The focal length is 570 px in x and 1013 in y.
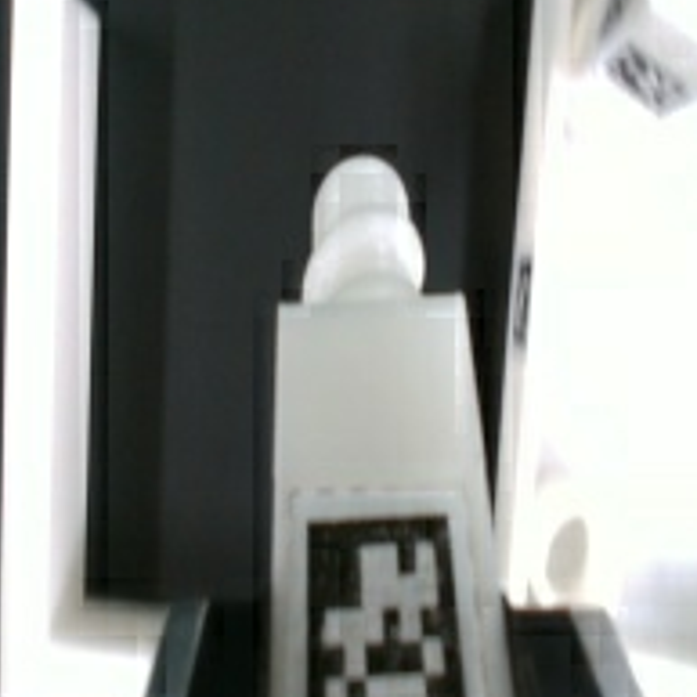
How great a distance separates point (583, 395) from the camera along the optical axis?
0.24 metres

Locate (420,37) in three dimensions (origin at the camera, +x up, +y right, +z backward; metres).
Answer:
(0.074, 0.031, -0.242)

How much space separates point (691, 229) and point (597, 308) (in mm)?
42

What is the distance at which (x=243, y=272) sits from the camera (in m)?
0.25

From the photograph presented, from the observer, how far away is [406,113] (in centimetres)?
24.3

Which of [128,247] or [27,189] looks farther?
[128,247]

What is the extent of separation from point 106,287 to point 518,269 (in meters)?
0.18

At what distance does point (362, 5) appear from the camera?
24.3cm

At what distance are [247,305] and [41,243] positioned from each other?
0.266ft

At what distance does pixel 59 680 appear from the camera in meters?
0.22

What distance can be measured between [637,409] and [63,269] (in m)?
0.24

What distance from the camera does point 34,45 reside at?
8.78 inches

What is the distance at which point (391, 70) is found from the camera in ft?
0.80

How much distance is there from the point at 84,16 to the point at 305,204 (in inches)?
4.03

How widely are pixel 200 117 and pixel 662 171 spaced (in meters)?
0.20

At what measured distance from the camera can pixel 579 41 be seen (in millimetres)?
219

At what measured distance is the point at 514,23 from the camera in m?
0.24

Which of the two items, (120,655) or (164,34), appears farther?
(164,34)

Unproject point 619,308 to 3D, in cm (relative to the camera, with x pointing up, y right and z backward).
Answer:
(0.9, 11.2, -23.8)

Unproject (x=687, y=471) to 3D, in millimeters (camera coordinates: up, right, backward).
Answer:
(-29, 141, -238)
